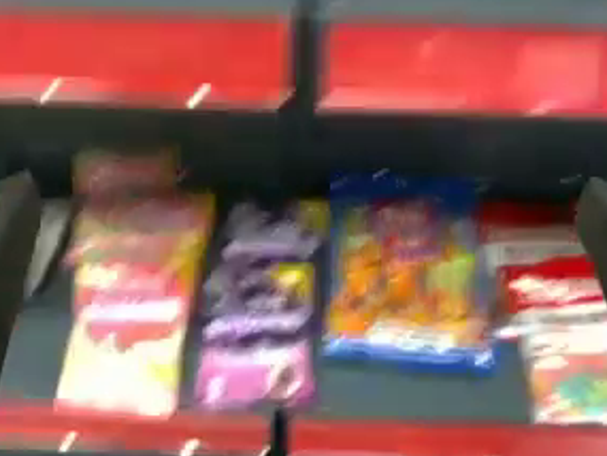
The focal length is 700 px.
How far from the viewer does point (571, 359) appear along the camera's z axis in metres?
0.670

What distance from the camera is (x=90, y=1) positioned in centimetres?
34.0

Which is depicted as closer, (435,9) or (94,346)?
(435,9)

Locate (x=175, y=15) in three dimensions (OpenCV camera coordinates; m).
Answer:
(-0.062, -0.101, 0.335)

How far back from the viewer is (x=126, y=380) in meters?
0.635

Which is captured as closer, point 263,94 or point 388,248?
point 263,94

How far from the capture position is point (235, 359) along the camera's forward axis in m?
0.651

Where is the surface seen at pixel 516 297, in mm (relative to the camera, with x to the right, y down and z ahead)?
(205, 68, 700)

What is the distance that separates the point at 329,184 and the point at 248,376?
0.821 ft

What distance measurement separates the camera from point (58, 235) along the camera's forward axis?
0.739 metres

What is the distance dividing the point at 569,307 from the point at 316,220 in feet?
0.876

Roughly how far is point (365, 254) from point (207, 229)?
0.169 m

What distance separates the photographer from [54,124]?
0.765 meters

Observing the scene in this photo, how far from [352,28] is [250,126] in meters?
0.424

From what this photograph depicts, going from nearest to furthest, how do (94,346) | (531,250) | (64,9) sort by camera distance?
(64,9) < (94,346) < (531,250)

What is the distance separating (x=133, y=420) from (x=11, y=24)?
40.0 centimetres

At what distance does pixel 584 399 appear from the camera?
2.153 ft

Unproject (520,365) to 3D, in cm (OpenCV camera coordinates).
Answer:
(20.4, 13.1, 68.1)

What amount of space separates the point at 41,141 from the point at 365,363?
17.12 inches

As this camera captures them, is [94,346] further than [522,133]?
No

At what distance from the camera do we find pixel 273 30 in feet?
1.111

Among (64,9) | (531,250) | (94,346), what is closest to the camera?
(64,9)

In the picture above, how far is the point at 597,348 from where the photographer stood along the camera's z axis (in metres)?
0.675
